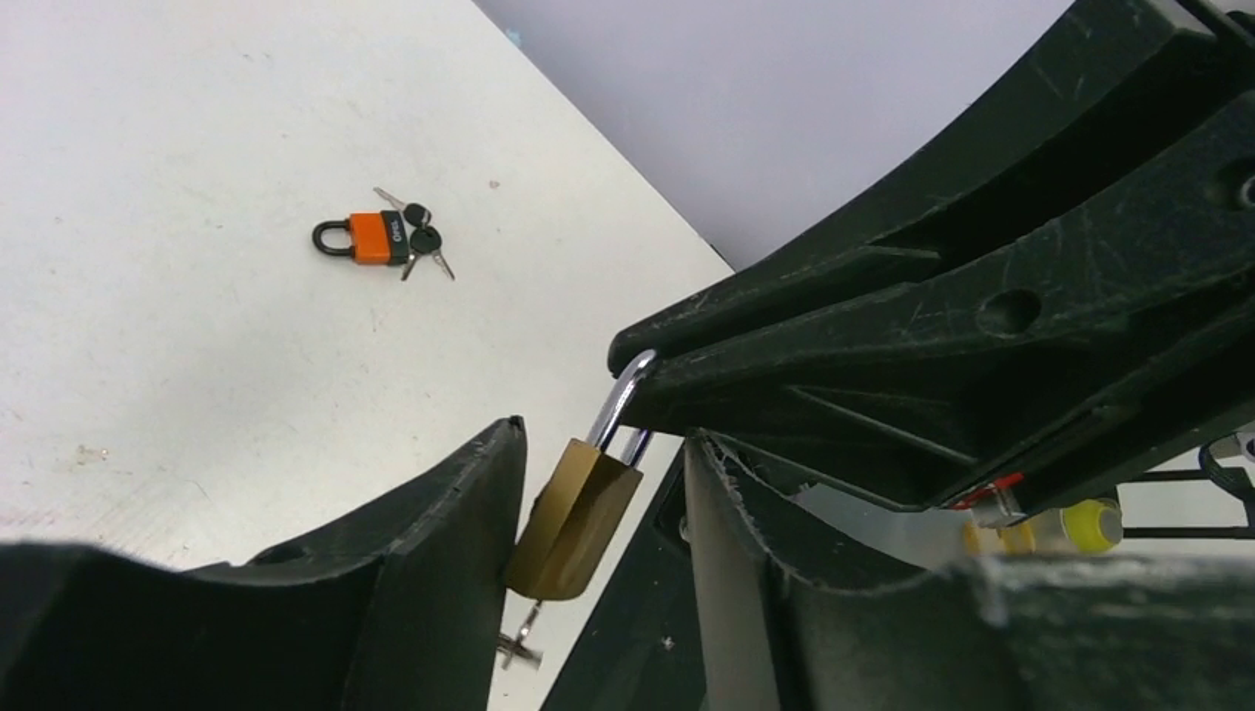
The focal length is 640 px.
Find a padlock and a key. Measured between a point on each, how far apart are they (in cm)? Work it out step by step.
Padlock: at (376, 228), depth ≈ 53.4 cm
Key: at (416, 214), depth ≈ 57.7 cm
Difference in the image plane ≈ 3.0 cm
Depth difference = 57.7 - 53.4 = 4.3 cm
Straight-line distance = √(difference in the image plane² + depth difference²) = √(3.0² + 4.3²) = 5.2 cm
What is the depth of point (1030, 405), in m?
0.124
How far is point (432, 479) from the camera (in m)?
0.107
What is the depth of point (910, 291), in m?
0.117
